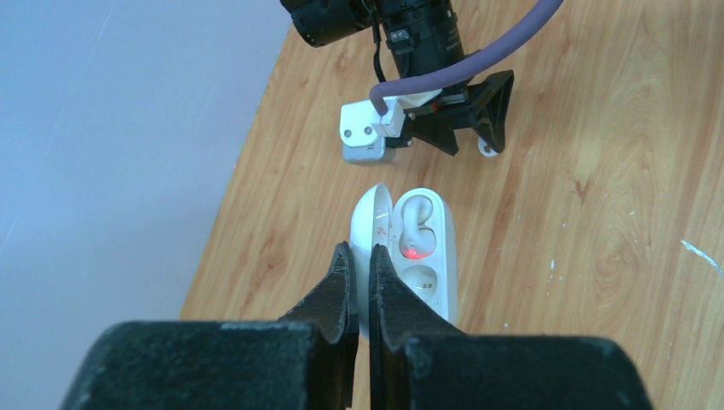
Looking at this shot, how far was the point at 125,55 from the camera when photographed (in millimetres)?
455

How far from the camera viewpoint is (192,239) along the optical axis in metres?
0.577

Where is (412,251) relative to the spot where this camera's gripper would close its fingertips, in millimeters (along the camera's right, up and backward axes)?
(20, 0, -4)

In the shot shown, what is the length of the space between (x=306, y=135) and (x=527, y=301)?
1.215ft

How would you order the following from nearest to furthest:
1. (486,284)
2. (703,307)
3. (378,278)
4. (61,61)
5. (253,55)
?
(378,278) → (703,307) → (486,284) → (61,61) → (253,55)

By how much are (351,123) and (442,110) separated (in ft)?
0.234

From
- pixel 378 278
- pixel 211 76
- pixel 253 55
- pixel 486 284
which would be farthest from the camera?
pixel 253 55

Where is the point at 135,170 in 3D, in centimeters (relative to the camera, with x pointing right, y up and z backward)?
(-31.3, 5.1, -49.1)

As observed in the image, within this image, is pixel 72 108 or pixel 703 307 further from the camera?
pixel 72 108

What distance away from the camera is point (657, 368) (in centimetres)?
28.2

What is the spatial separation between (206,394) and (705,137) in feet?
1.352

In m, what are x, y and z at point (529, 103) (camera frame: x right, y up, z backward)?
(0.171, 0.112, -0.391)

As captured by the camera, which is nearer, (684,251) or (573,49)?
(684,251)

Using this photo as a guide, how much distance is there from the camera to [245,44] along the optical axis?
58.4 cm

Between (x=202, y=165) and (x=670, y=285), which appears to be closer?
(x=670, y=285)

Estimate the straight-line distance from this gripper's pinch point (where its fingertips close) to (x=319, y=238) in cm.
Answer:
33.8

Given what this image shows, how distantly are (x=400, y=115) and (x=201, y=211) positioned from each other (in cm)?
43.8

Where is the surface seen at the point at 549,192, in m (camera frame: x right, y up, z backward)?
(0.175, 0.016, -0.356)

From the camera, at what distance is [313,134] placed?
54.1cm

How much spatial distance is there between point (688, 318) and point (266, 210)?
483 millimetres

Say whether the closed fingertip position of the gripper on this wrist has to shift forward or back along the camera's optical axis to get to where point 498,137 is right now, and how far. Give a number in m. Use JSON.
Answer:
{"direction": "forward", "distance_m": 0.206}

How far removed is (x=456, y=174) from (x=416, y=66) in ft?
0.500

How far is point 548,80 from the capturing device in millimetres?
387

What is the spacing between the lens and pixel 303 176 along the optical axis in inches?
20.74

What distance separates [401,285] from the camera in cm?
10.1

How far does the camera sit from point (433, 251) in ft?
0.495

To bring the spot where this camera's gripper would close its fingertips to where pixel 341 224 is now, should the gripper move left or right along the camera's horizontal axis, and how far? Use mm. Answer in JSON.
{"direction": "left", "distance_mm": 33}
